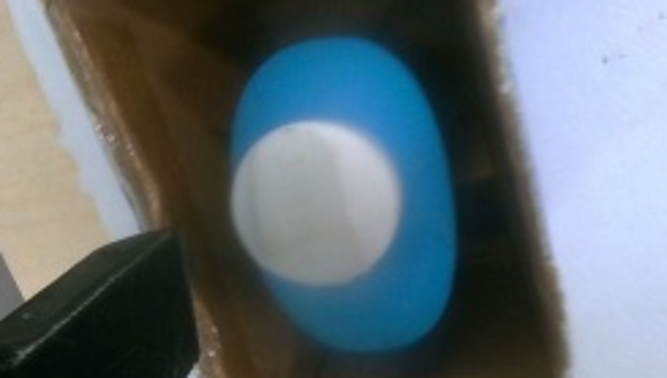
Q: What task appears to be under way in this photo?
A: A gripper appears to be picking an object out of a box or placing it inside.
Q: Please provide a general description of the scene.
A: A rounded object with a circular part on top sits inside a dark opening with brown walls, which resembles a cardboard box. Pale surfaces lie on either side, and a black gripper part is visible at the lower left. The image is somewhat blurred.
Q: Tell me the distance between pixel (246, 344) and the blue bottle near (355, 199). (in mm)
A: Roughly 92 mm
Q: Tell me how far into the scene pixel (235, 354) sits, measured from the camera. (in mm)
A: Roughly 178 mm
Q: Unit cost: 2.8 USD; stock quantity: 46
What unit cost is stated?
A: 2.8 USD
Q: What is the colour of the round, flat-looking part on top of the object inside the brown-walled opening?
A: White or pale grey
Q: How far off is the blue bottle near (355, 199) from whoever took this picture, in mm?
A: Roughly 114 mm
